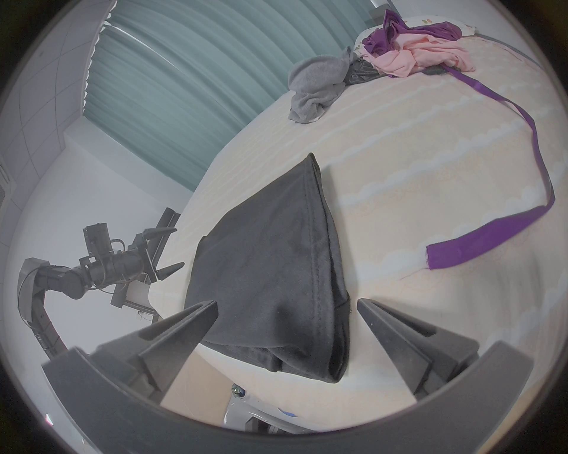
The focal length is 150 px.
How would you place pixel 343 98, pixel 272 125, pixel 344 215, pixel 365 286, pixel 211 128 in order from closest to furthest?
pixel 365 286, pixel 344 215, pixel 343 98, pixel 272 125, pixel 211 128

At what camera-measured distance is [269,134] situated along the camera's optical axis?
472mm

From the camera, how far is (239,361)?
0.135 meters

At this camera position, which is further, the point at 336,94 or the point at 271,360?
the point at 336,94

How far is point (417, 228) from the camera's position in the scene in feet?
0.309

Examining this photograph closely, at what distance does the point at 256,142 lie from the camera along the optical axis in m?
0.531

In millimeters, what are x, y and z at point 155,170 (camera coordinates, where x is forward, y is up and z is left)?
(1992, 943, 2122)

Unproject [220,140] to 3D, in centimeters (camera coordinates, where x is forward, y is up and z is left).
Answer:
(163.3, 105.7, 76.4)

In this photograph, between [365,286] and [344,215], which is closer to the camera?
[365,286]

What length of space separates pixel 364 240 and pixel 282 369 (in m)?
0.132

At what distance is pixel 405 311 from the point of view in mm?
76

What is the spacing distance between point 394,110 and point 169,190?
2.905m

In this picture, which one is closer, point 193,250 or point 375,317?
point 375,317

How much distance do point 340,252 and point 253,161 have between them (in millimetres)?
397

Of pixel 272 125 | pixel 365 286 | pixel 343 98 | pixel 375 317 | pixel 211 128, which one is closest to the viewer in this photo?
pixel 375 317

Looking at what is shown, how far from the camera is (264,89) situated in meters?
1.130

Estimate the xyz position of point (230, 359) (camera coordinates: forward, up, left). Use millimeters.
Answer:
(145, -161, 65)

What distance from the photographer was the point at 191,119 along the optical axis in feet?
4.544

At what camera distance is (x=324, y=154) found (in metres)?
0.216

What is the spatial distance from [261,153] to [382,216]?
391mm

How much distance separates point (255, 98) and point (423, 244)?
1.732m

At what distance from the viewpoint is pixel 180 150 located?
1762 mm

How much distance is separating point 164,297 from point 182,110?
1931 millimetres
